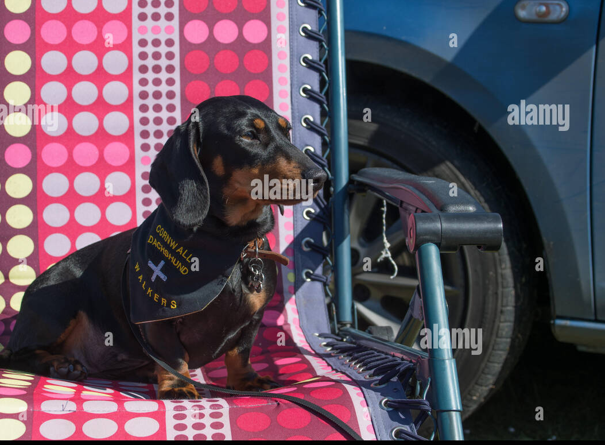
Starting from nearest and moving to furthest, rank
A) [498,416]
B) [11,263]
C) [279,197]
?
[279,197] → [11,263] → [498,416]

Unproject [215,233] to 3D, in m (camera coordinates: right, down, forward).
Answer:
(-0.22, 0.03, 1.69)

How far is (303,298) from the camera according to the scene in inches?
86.3

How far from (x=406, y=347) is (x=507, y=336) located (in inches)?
34.6

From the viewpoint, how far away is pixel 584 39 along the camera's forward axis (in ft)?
7.34

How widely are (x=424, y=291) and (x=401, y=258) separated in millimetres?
1128

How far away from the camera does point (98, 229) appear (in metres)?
2.21

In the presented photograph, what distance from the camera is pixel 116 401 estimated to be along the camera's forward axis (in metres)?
1.45

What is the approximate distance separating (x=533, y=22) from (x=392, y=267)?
1.00 m

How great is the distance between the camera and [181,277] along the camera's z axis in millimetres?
1627

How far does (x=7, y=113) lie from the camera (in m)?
2.22

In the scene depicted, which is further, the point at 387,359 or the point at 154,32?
the point at 154,32

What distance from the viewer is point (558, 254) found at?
2.33 meters

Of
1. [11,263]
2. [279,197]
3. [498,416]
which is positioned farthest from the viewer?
[498,416]

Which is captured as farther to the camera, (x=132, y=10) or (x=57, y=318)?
(x=132, y=10)

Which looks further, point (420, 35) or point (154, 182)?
point (420, 35)

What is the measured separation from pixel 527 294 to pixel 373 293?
21.8 inches

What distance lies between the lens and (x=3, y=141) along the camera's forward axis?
2211 mm

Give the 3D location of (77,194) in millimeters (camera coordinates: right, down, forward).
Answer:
(-760, -93, 2223)

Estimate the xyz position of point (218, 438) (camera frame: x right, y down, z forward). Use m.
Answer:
(-0.17, 0.44, 1.37)

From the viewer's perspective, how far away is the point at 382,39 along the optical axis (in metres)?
2.33

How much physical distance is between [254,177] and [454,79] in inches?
39.0

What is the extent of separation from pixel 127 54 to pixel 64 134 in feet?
1.16
